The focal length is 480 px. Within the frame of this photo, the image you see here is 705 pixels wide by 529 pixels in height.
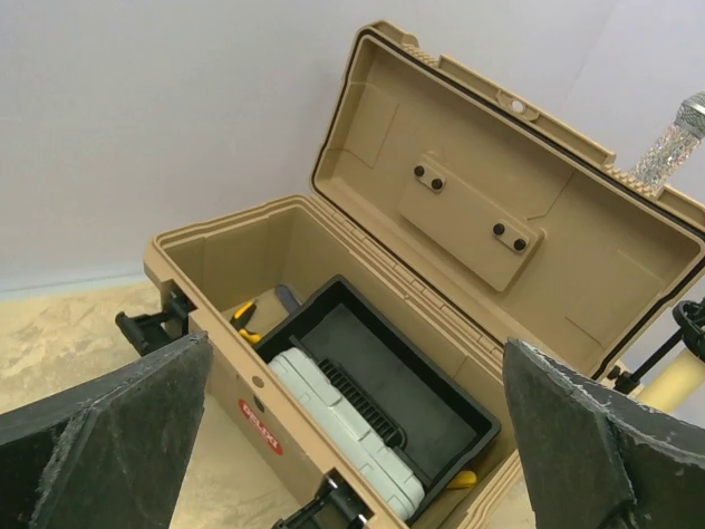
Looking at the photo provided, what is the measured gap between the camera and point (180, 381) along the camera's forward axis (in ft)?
0.411

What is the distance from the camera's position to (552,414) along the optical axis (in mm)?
102

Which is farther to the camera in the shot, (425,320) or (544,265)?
(425,320)

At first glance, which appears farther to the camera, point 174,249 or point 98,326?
point 98,326

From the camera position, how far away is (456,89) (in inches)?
19.67

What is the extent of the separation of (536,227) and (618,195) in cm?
9.5

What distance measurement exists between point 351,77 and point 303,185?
21.2cm

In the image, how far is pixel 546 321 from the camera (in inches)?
20.91

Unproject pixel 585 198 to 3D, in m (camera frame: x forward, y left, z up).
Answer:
(0.456, -0.229, 0.065)

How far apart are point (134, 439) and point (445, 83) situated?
1.598ft

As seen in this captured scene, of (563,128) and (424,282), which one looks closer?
(563,128)

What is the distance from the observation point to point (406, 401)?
593 mm

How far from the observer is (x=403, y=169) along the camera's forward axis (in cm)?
59.7

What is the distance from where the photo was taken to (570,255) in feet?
1.611

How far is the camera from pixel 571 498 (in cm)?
9.2

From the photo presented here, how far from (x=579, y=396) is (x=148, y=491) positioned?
0.313ft

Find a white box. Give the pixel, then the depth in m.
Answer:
[349, 425], 0.457 m

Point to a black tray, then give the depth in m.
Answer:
[404, 381], 0.606 m

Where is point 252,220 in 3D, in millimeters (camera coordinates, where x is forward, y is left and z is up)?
(628, 127, 57)
